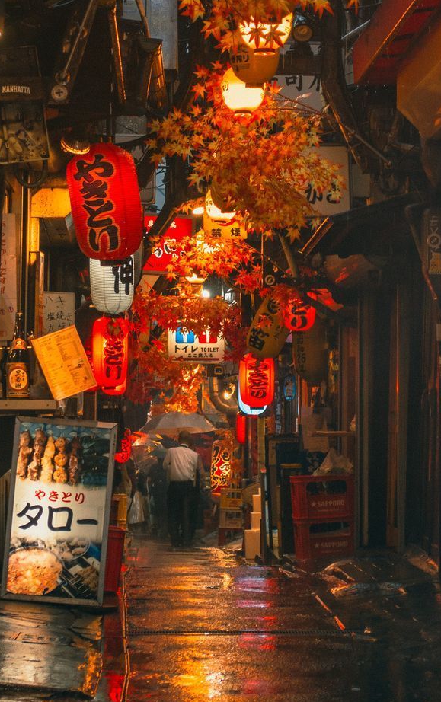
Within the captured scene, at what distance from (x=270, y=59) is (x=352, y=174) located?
882 centimetres

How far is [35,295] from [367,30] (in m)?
6.49

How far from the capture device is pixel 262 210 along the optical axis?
14717 millimetres

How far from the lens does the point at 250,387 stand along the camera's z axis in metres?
22.1

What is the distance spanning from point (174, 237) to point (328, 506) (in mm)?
8831

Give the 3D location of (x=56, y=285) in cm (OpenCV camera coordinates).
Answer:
(-347, -138, 2075)

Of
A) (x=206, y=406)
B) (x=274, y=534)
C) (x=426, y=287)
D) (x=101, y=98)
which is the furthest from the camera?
(x=206, y=406)

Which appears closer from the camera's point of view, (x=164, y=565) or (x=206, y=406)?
(x=164, y=565)

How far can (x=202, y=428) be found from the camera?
122 feet

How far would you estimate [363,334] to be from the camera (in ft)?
62.9

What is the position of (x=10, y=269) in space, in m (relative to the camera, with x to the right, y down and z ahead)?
(-2.58, -1.00, 12.03)

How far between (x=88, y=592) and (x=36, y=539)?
852 millimetres

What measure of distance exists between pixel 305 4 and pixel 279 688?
5.91 m

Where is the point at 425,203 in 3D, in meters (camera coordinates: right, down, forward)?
(2.66, -1.92, 12.77)

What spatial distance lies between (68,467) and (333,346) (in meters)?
14.0

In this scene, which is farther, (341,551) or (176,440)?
(176,440)

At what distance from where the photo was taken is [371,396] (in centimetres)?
1845

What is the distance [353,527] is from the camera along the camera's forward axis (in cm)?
1747

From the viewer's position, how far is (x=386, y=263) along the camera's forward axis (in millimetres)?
16270

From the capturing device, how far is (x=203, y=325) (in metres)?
23.7

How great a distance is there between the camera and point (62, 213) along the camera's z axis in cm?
1603

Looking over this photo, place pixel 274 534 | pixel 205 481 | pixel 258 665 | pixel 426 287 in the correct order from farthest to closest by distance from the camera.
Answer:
pixel 205 481 > pixel 274 534 > pixel 426 287 > pixel 258 665
